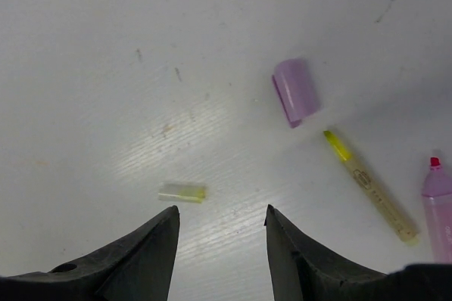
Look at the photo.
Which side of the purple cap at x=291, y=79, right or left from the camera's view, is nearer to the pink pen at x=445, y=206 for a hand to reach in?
right
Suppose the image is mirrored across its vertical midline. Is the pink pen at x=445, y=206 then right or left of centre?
left
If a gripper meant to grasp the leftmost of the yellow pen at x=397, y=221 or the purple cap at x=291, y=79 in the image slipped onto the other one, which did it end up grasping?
the yellow pen
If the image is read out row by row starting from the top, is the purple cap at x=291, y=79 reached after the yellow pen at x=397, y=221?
no
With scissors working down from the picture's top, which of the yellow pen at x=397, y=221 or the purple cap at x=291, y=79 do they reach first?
the purple cap
